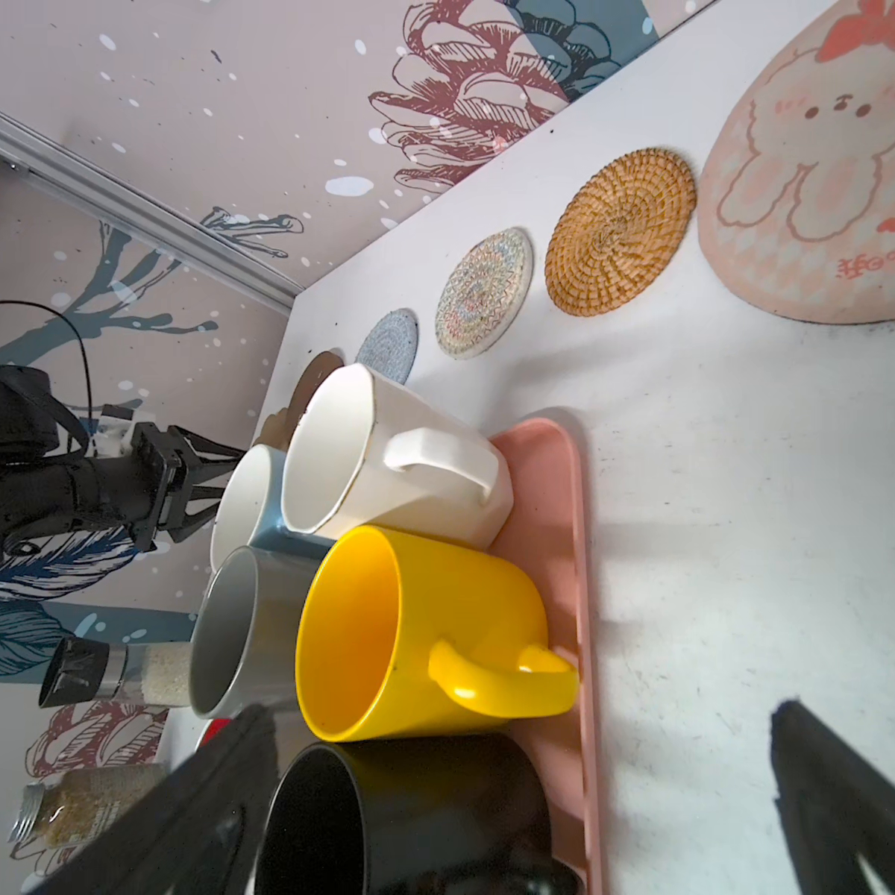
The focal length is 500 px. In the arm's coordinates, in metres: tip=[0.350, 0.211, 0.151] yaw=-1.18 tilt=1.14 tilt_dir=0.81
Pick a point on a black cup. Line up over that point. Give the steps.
Black cup: at (393, 815)
Going straight down, the gripper lands at: (763, 731)
Gap right in the picture ≈ -0.107 m
Gap up in the picture ≈ -0.024 m
Picture right, in the arm's axes = (cos(yaw), sin(yaw)) = (cos(-1.18), sin(-1.18)) = (0.381, -0.925)
Picture up, in the arm's axes = (-sin(yaw), cos(yaw)) = (0.925, 0.381)
Move = gap right × picture right + gap up × picture up = -0.107 × (0.381, -0.925) + (-0.024) × (0.925, 0.381) = (-0.063, 0.090) m
Target = tip + move = (0.350, 0.211) + (-0.063, 0.090) = (0.287, 0.301) m
Length of the move = √((-0.063)² + 0.090²) = 0.110 m
Lined up before the move (within 0.02 m)? 0.110 ≥ 0.02, so no
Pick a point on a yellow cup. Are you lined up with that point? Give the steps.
Yellow cup: at (423, 654)
Going straight down, the gripper lands at: (763, 731)
Gap right in the picture ≈ -0.091 m
Gap up in the picture ≈ 0.025 m
Picture right, in the arm's axes = (cos(yaw), sin(yaw)) = (cos(-1.18), sin(-1.18)) = (0.381, -0.925)
Picture up, in the arm's axes = (-sin(yaw), cos(yaw)) = (0.925, 0.381)
Move = gap right × picture right + gap up × picture up = -0.091 × (0.381, -0.925) + 0.025 × (0.925, 0.381) = (-0.012, 0.094) m
Target = tip + move = (0.350, 0.211) + (-0.012, 0.094) = (0.338, 0.305) m
Length of the move = √((-0.012)² + 0.094²) = 0.095 m
Lined up (within 0.02 m)? 0.095 ≥ 0.02, so no
